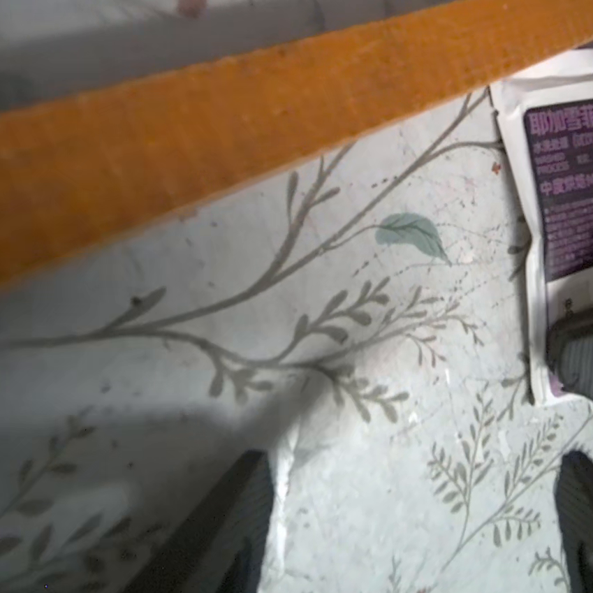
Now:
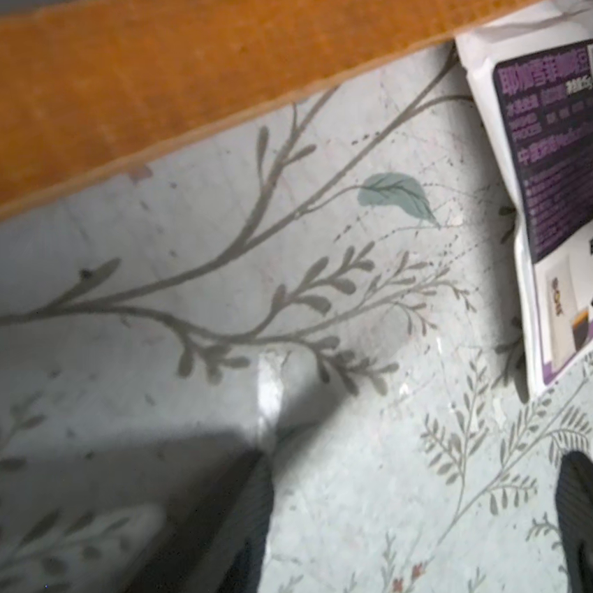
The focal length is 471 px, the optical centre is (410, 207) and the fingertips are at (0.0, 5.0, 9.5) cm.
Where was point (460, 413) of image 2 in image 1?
[466, 443]
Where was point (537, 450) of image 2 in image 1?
[541, 484]
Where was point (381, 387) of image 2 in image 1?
[392, 414]
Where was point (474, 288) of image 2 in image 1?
[482, 323]
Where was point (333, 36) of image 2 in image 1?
[360, 99]
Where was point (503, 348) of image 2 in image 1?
[509, 382]
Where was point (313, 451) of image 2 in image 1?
[327, 472]
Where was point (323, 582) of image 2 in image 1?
out of view
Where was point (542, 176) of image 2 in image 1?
[564, 207]
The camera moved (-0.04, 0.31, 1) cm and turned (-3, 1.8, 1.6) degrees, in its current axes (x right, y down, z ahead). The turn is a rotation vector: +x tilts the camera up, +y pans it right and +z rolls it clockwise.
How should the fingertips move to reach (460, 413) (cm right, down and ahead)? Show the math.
In image 1: (466, 443)
Lens distortion: small
Corrected for the turn = (466, 443) rotated by (3, -1.8, -1.6) degrees = (456, 411)
Shift in x = 456 - 460 = -4 px, too small to triangulate
Depth ≈ 13.6 cm
Right of the camera ≈ 1.4 cm
Down from the camera ≈ 5.6 cm
Offset = (right, down, depth) - fingertips = (1.4, 5.6, 13.6) - (0.0, 5.0, 9.5) = (1.4, 0.6, 4.1) cm
Between the fingers? no
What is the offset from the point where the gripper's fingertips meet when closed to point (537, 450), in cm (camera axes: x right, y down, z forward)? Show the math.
In image 1: (541, 484)
Lens distortion: small
Corrected for the turn = (541, 484) rotated by (3, -1.8, -1.6) degrees = (529, 446)
Shift in x = 529 - 537 = -8 px, too small to triangulate
Depth ≈ 16.1 cm
Right of the camera ≈ 4.3 cm
Down from the camera ≈ 7.8 cm
Offset = (right, down, depth) - fingertips = (4.3, 7.8, 16.1) - (0.0, 5.0, 9.5) = (4.3, 2.8, 6.6) cm
Between the fingers? no
